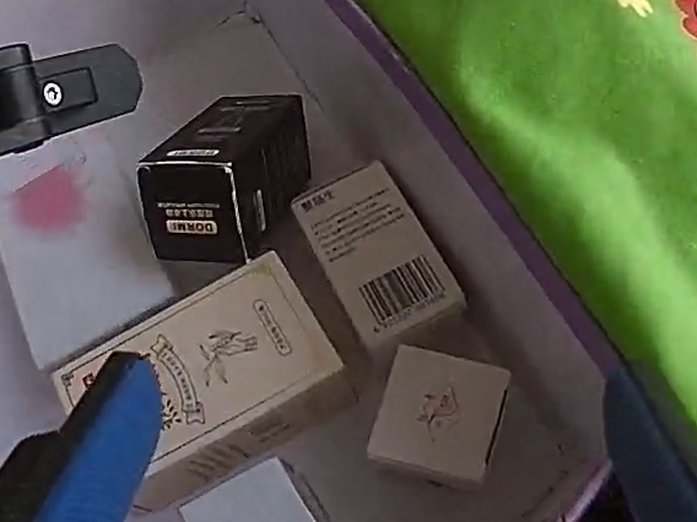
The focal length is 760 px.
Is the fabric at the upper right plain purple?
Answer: No, the fabric at the upper right is bright green.
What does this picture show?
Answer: Several small cartons, one black and the others pale, sit in a larger open container beside bright green fabric, with blue and black gripper fingers at the bottom.
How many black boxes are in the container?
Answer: There is one black box.
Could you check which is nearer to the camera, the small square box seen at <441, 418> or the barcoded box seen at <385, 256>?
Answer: the small square box
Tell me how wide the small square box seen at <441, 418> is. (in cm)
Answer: 3.9 cm
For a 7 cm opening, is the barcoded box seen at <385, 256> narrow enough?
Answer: yes
